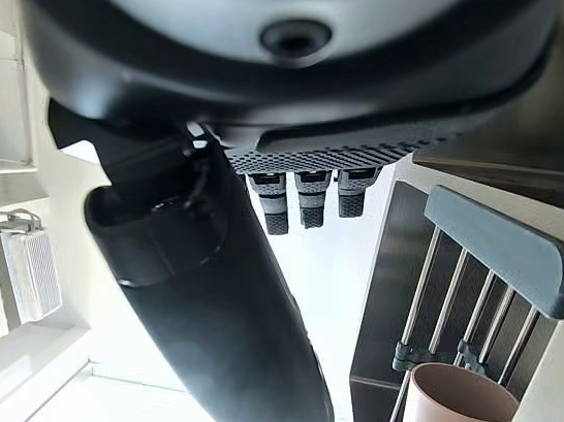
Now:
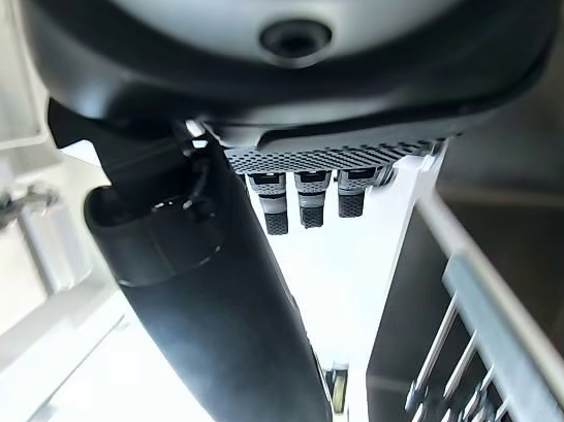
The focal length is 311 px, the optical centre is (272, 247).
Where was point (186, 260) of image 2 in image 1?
on the gripper
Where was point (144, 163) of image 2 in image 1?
on the gripper
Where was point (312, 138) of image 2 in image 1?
on the gripper
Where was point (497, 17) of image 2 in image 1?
on the gripper
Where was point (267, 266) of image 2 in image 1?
on the gripper
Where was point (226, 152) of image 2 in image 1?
on the gripper
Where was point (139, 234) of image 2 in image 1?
on the gripper
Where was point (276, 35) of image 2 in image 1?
on the gripper
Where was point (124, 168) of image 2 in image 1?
on the gripper
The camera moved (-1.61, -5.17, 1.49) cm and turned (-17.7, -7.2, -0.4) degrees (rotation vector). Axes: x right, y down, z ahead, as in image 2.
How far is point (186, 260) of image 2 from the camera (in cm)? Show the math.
Match in image 1: it moves with the camera, so can't triangulate
Depth ≈ 6.4 cm
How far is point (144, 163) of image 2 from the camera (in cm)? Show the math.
Match in image 1: it moves with the camera, so can't triangulate
Depth ≈ 5.8 cm
